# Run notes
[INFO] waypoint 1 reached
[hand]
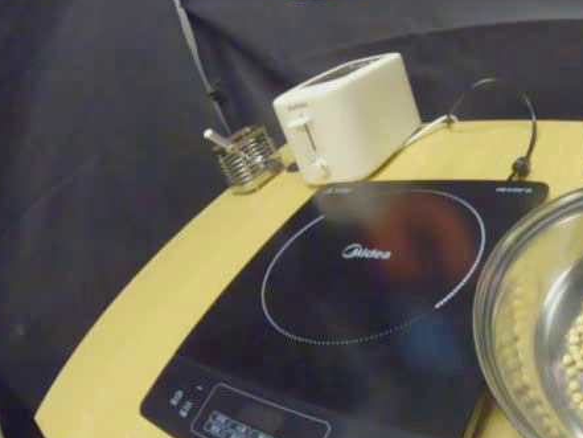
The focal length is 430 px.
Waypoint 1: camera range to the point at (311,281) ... 35.2 cm
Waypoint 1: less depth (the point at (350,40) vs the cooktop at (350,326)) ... The cooktop at (350,326)
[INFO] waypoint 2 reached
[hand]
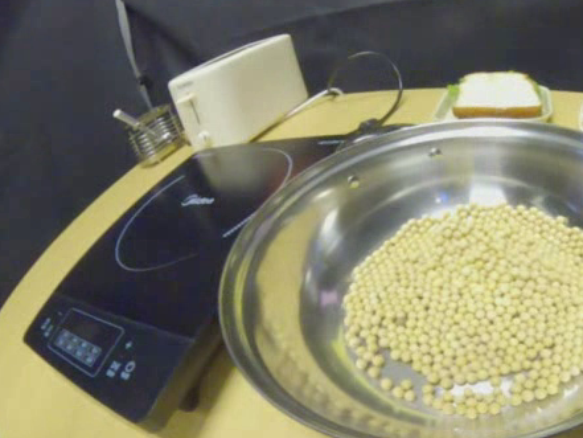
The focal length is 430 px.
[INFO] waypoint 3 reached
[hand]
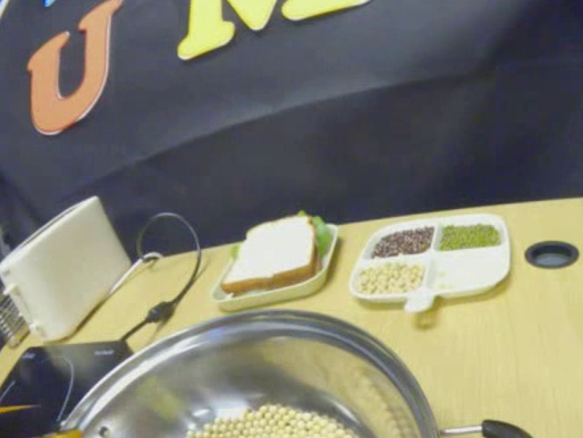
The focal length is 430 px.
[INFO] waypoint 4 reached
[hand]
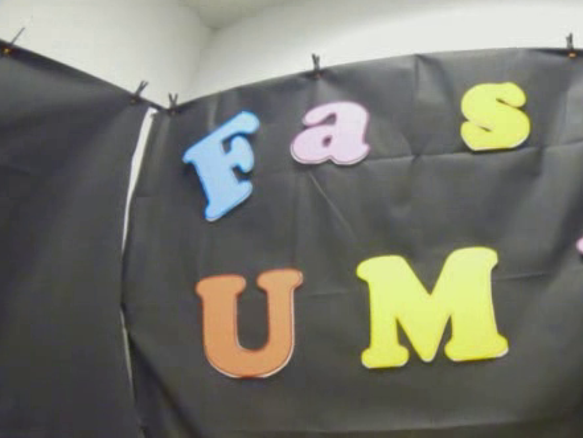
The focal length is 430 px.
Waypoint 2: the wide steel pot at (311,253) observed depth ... 30.3 cm
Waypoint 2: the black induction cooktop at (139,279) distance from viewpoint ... 35.0 cm
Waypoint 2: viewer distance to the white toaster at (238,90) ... 63.6 cm
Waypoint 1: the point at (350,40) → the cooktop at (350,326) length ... 71.4 cm
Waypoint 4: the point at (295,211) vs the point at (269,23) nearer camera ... The point at (295,211)
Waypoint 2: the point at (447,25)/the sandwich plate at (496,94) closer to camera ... The sandwich plate at (496,94)
